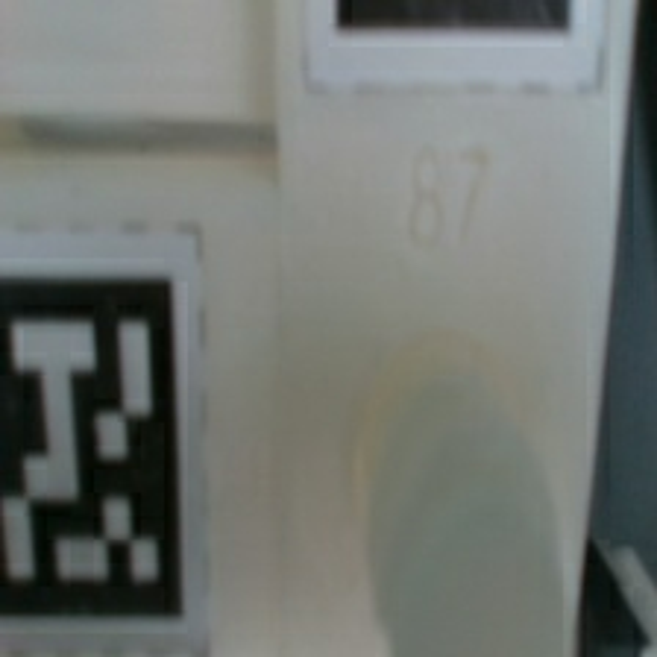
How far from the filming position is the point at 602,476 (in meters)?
0.156

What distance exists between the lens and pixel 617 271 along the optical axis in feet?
0.480

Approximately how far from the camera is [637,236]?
145 millimetres

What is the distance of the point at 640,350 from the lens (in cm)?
15.1

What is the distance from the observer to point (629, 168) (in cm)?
14.2

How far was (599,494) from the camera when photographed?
157 mm

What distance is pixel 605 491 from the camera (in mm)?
157

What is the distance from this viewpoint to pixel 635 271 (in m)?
0.147

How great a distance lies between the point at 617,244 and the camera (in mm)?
145
